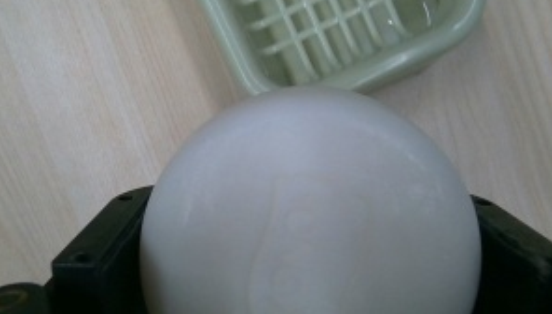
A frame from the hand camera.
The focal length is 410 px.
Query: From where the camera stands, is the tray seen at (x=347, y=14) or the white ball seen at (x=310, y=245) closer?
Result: white ball
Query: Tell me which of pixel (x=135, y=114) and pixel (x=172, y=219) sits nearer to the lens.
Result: pixel (x=172, y=219)
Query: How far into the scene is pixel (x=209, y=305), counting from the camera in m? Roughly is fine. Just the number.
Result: 0.07
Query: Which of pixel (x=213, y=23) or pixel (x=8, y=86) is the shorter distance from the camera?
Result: pixel (x=213, y=23)
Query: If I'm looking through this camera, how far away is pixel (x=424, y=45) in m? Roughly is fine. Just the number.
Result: 0.13
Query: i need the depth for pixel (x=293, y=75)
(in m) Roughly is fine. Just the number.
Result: 0.16
